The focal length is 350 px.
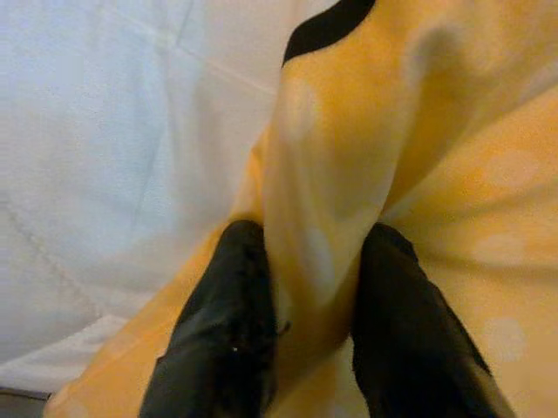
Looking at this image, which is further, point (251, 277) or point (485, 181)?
point (485, 181)

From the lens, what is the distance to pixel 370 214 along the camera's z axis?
6.9cm

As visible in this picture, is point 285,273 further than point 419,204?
No

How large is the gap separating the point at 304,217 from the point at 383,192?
0.70 inches

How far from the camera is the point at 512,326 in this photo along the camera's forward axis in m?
0.096

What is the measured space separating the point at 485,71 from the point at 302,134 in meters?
0.041

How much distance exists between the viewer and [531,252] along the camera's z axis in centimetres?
9.3

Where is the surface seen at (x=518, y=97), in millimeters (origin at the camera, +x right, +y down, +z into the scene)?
(54, -25, 80)

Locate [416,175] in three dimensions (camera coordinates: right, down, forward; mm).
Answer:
(32, -7, 84)

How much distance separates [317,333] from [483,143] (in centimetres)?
6.0

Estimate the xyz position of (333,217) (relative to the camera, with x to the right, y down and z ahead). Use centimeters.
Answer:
(0.9, 0.2, 6.3)

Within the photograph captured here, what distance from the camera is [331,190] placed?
0.204 feet

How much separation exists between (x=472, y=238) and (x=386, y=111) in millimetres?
53

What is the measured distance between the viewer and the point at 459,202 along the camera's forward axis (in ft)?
0.296

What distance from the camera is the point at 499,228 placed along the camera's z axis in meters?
0.093

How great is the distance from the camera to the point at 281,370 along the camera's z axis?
0.235 ft

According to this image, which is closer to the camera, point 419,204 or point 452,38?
point 452,38

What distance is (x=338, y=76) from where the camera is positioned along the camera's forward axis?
6.1 cm

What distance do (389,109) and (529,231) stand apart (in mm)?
60

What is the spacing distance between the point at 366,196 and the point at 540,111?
51mm

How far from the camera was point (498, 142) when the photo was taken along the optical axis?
0.282 ft
